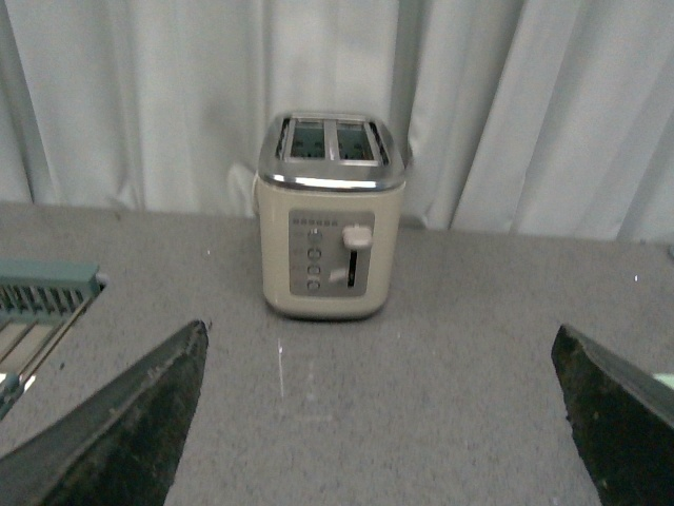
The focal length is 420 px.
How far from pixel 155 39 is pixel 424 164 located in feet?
1.370

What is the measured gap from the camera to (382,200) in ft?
1.338

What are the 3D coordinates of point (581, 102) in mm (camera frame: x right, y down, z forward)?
(343, -219, 583)

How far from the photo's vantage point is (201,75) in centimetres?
58.4

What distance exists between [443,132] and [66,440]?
61.7 cm

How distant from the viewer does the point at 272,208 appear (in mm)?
417

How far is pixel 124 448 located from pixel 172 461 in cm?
1.9

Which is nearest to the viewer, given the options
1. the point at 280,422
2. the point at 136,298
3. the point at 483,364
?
the point at 280,422

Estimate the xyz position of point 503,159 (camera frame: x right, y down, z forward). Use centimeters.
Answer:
(25.0, -14.8, 62.4)

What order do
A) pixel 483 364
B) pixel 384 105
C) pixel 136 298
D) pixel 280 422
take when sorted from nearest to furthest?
pixel 280 422
pixel 483 364
pixel 136 298
pixel 384 105

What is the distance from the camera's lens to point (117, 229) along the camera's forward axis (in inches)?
25.97

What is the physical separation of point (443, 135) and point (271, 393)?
431mm

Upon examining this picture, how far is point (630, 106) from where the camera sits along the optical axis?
22.88 inches

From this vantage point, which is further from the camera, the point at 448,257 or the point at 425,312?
the point at 448,257

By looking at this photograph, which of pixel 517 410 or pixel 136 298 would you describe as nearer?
pixel 517 410

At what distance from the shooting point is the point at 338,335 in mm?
486

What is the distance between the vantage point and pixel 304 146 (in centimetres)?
53.2

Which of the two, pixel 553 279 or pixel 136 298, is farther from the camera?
pixel 553 279

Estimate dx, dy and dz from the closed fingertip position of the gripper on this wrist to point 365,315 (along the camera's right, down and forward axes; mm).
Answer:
(26, 51, 414)

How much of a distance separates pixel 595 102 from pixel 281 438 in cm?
59.5

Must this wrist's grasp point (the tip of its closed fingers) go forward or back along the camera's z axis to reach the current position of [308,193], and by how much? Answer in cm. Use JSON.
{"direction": "forward", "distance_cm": 29.7}

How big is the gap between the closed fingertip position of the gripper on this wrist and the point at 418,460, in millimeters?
310

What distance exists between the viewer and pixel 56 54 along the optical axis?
1.897ft

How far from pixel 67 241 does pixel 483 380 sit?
60.7cm

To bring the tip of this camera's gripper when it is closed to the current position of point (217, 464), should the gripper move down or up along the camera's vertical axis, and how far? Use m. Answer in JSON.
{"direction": "down", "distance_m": 0.154}

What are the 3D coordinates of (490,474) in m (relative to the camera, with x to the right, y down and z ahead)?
(0.131, 0.184, 0.355)

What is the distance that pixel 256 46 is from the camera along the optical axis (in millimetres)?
584
